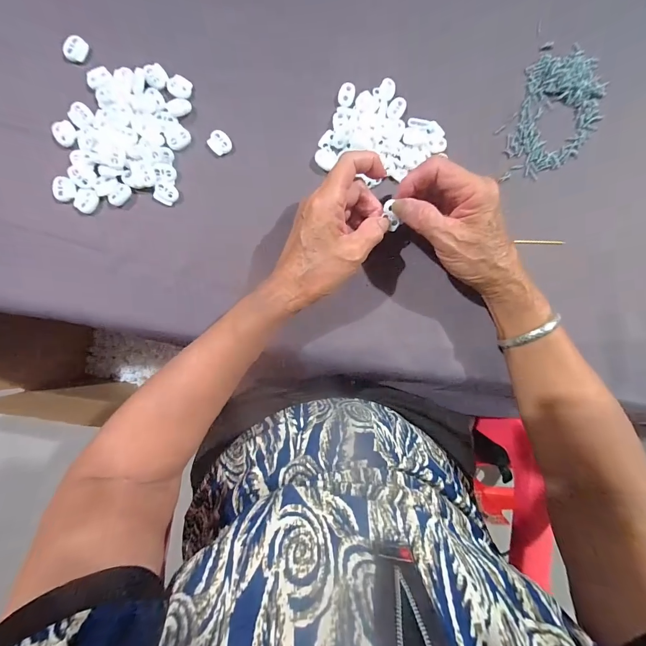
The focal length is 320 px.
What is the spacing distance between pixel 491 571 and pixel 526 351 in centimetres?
17.1

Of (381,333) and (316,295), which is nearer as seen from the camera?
(316,295)

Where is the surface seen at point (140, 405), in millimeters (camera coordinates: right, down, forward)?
(-149, 67, 257)

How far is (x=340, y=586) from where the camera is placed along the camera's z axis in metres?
0.18

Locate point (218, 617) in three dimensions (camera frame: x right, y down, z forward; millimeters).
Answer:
(-57, 161, 173)

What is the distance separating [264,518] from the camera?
22.6 centimetres

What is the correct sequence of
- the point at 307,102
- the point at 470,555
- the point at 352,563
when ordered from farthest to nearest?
the point at 307,102
the point at 470,555
the point at 352,563

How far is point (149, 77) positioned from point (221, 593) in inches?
16.35

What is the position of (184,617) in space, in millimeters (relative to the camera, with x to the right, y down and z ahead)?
(-75, 161, 172)

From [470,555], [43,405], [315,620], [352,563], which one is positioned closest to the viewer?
[315,620]

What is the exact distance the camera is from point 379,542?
0.22 metres

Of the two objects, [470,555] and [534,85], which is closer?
[470,555]

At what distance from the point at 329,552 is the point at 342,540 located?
14 mm

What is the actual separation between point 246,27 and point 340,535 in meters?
0.47

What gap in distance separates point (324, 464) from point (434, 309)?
190mm

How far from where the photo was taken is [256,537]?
0.689 ft

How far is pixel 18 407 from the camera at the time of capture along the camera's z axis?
66.5cm

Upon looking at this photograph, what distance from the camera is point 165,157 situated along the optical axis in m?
0.29

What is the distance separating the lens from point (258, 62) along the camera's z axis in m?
0.33

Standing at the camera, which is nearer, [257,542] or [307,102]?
[257,542]

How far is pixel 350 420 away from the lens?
336 mm

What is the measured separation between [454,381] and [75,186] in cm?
40.8

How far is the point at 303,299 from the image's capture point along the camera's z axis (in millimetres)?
254
